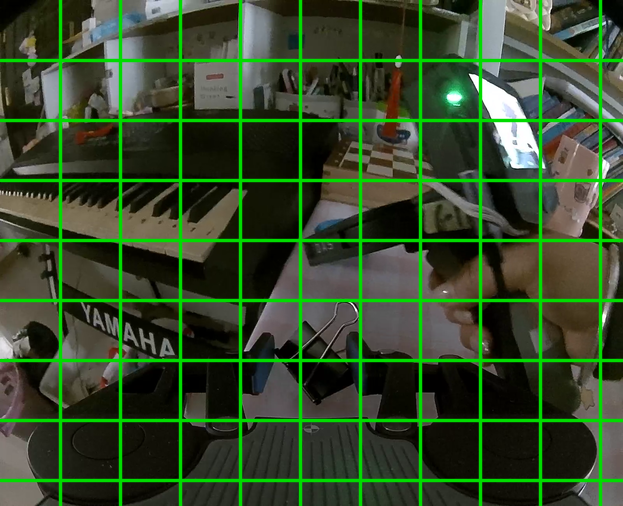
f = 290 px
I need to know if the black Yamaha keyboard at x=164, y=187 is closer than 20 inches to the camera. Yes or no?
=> yes
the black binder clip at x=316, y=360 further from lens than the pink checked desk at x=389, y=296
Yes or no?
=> no
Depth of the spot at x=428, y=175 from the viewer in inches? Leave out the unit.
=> 13.0
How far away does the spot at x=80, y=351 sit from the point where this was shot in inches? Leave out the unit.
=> 30.0
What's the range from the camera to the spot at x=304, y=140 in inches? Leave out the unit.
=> 14.6
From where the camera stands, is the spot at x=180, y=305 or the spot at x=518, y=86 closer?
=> spot at x=518, y=86
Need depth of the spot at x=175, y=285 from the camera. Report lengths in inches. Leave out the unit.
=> 10.3
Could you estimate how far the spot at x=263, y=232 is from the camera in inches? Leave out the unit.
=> 10.3
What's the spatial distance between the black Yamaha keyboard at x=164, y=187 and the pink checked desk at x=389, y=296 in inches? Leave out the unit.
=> 11.9
